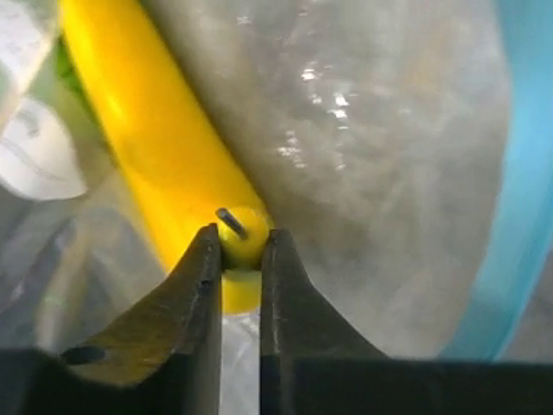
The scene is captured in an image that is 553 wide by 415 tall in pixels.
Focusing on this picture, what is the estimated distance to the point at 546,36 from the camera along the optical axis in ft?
0.398

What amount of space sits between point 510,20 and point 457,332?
0.261 feet

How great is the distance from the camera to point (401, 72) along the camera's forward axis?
152 millimetres

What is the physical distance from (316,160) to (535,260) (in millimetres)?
72

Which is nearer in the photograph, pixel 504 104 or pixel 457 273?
pixel 504 104

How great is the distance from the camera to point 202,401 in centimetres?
9.1

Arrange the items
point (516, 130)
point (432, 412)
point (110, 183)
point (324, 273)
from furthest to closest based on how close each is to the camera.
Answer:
point (110, 183), point (324, 273), point (516, 130), point (432, 412)

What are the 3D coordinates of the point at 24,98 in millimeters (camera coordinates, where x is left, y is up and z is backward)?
(89, 38, -210)

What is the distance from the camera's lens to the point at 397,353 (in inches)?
7.19

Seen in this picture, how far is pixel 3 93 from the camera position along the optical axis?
0.210 metres

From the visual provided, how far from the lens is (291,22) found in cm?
17.9

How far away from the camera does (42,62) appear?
213 mm

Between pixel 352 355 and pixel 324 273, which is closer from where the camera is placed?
pixel 352 355

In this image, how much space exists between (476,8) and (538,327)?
74 millimetres

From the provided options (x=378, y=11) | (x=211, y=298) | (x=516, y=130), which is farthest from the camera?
(x=378, y=11)

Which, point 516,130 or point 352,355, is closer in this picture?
point 352,355

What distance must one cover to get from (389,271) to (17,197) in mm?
131

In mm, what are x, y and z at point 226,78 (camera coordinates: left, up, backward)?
(18, 46, -213)

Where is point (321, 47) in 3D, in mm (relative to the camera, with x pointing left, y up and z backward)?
(-13, 46, -172)

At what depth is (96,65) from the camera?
0.209 meters

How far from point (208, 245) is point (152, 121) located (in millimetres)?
83

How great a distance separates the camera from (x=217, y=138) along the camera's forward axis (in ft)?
0.684
